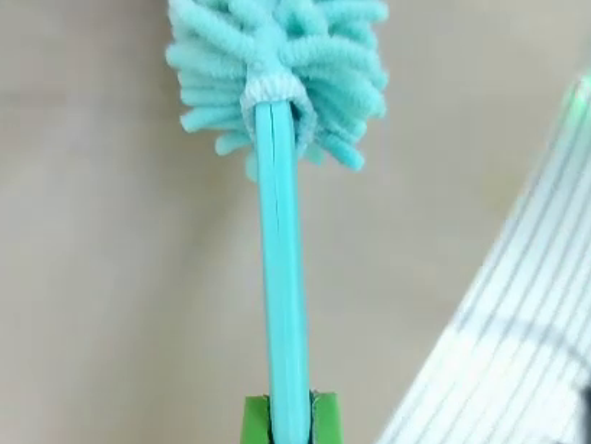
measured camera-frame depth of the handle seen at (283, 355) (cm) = 12.1
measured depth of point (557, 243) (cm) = 59.8
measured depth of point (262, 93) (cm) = 12.8
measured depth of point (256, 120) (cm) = 13.2
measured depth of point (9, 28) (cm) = 29.0
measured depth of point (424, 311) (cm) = 37.0
